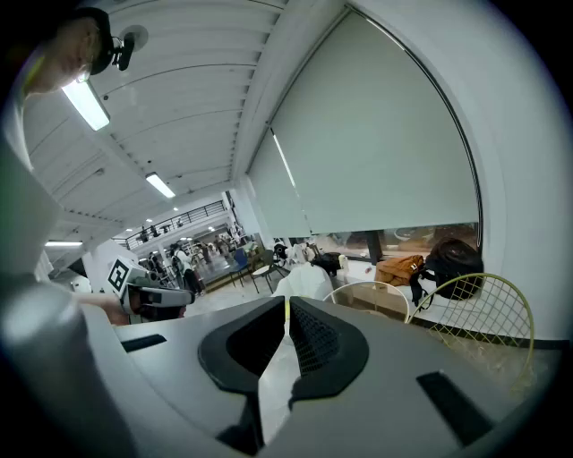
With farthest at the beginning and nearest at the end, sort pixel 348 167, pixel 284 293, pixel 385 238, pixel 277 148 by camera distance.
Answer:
pixel 277 148 → pixel 284 293 → pixel 385 238 → pixel 348 167

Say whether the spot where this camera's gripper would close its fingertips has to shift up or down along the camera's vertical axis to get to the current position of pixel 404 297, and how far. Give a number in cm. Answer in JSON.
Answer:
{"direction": "down", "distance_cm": 36.0}

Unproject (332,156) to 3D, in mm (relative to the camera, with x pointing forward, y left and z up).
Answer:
(1145, -415, 712)

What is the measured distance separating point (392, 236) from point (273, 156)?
2025 millimetres

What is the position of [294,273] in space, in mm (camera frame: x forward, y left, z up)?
(1690, -73, -532)

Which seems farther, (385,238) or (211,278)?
(211,278)

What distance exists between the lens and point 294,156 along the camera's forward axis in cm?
161.3

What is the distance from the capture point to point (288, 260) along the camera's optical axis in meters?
2.544

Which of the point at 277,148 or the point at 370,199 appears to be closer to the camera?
the point at 370,199

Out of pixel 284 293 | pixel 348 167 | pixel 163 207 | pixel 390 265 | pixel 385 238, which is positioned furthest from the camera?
pixel 163 207

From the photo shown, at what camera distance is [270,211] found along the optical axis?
2.905 meters

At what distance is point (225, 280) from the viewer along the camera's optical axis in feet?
11.283

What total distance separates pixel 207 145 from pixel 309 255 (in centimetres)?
262.9

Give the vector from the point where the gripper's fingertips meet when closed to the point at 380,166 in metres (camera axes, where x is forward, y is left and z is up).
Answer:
(0.720, -0.686, 0.530)

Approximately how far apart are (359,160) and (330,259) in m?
1.039

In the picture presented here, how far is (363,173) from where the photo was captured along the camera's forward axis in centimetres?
96.3

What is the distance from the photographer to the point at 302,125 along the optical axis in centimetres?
128.3

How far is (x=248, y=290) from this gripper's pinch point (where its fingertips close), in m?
2.927

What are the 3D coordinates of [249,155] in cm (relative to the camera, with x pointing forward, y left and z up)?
(258.1, 82.3, 161.8)

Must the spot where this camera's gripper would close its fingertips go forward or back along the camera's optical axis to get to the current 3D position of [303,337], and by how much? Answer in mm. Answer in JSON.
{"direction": "back", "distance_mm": 28}

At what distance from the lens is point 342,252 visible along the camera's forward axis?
69.15 inches

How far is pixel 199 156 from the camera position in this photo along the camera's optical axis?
86.35 inches

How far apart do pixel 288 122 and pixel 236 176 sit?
2601 millimetres

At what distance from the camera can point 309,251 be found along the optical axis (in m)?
1.917

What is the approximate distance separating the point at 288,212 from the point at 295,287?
47.81 inches

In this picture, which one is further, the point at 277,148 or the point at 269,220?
the point at 269,220

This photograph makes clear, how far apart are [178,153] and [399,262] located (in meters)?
3.361
